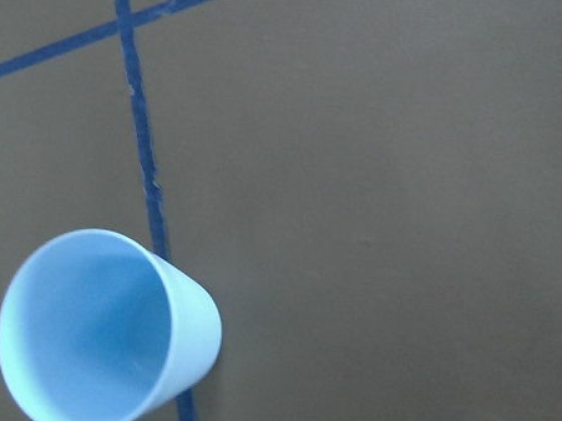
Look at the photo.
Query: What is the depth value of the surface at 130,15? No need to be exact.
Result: Somewhere near 14 in.
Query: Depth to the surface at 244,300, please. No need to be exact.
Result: 12 in, roughly.
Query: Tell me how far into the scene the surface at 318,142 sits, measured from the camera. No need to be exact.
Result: I'd say 12 in.
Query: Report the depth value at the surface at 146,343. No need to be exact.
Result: 12 in or so.
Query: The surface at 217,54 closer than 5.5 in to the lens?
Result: no
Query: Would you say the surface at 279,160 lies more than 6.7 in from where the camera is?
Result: yes
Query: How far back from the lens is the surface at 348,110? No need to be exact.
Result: Depth: 12 in.
